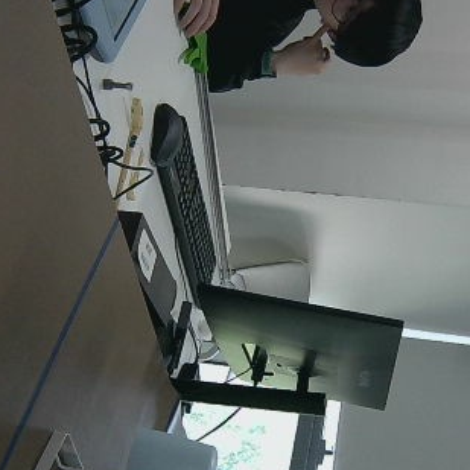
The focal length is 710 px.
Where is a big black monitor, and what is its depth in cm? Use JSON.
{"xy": [288, 346], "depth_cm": 118.7}
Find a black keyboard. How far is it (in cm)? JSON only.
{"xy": [174, 158], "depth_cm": 126.1}
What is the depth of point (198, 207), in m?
1.457
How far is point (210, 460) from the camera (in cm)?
70.9
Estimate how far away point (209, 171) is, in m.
1.572
